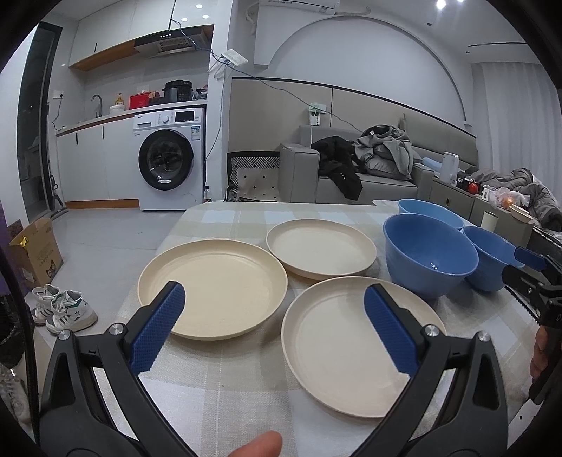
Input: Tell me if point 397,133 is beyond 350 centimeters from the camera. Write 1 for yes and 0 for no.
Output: 0
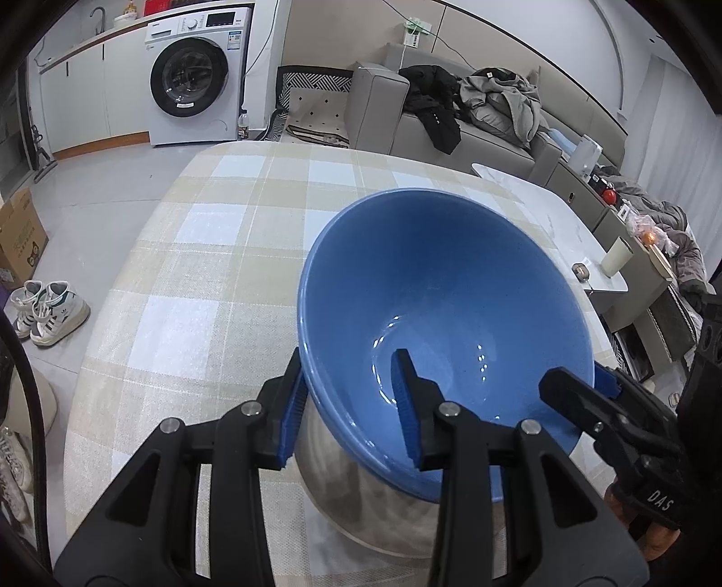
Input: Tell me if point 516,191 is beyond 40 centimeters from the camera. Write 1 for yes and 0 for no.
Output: 1
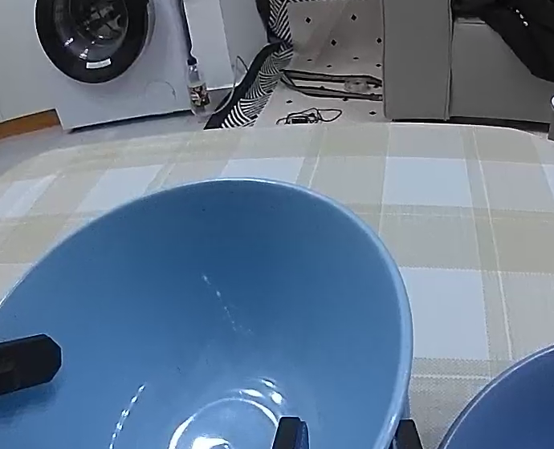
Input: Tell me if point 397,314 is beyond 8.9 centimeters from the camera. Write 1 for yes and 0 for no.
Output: 1
